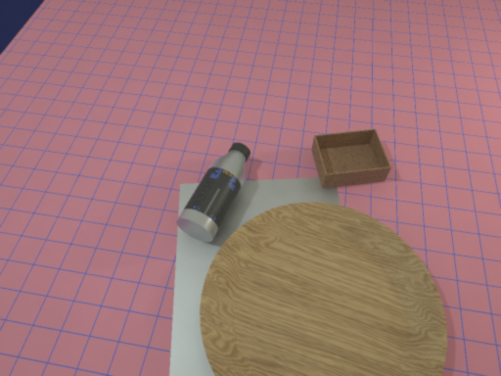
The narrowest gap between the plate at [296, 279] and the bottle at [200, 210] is 16mm.
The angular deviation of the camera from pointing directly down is 33°.
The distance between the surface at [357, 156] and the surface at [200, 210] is 259mm.
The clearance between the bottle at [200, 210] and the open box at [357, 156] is 95mm.
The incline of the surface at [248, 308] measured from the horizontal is 0°.
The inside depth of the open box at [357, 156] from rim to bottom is 32mm.
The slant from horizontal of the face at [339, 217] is 29°.
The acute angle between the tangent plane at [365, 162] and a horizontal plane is 0°.
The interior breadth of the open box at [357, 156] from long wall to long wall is 68mm.
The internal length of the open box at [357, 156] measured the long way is 89mm.
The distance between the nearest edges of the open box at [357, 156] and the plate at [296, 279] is 38mm.
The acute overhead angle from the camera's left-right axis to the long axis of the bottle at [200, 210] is 66°.
